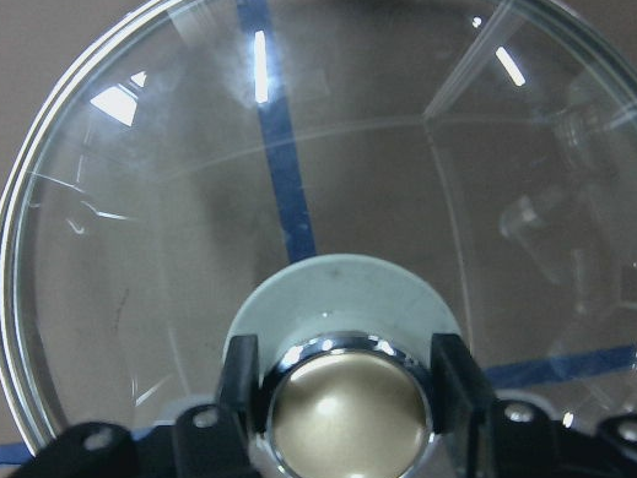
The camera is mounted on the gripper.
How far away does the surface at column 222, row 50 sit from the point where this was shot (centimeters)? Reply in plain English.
The distance from the camera to the surface at column 222, row 50 is 18.4 cm.
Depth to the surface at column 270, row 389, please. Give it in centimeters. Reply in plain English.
In camera coordinates, the surface at column 270, row 389 has a depth of 12.3 cm.
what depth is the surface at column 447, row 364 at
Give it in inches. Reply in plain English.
The depth of the surface at column 447, row 364 is 5.3 in.
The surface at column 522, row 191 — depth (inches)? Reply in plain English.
From where the picture was taken, the surface at column 522, row 191 is about 7.6 in away.
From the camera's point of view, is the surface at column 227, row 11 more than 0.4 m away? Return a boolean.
False
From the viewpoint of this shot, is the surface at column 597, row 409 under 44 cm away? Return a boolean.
True
